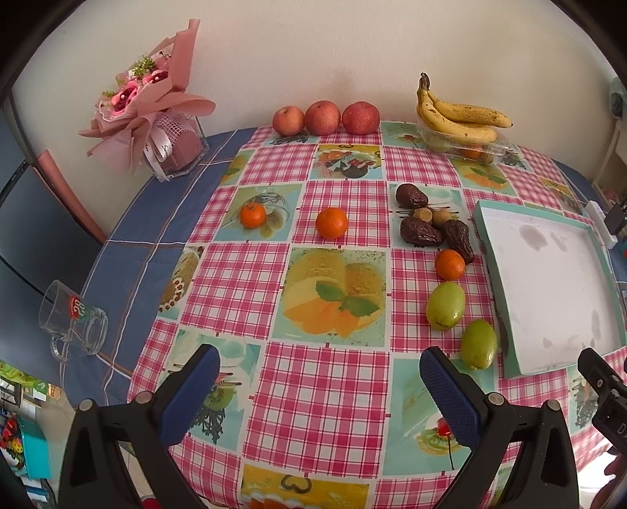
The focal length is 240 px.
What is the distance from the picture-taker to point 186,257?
31.5 centimetres

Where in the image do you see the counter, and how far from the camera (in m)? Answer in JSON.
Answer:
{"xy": [325, 396], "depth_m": 0.202}

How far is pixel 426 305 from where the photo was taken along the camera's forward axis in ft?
0.70

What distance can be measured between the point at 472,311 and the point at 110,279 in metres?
0.56

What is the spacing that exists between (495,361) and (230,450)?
0.28m

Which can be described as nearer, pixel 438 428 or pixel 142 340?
pixel 438 428

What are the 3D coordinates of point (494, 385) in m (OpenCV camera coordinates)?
(0.182, 0.113, 0.178)

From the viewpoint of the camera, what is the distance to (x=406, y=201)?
29.2cm

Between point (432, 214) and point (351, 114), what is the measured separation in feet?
0.90

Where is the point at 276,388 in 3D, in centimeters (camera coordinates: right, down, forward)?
(-4.0, 10.8, 21.0)

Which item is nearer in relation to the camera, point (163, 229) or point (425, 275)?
point (425, 275)

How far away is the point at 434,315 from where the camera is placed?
203 millimetres

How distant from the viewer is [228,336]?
24.6 cm

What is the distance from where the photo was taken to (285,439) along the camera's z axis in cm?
17.9

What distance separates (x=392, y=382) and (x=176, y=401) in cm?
18.9

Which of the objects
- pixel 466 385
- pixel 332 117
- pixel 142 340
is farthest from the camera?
pixel 332 117

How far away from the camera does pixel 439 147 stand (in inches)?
13.59

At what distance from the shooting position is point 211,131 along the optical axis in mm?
536
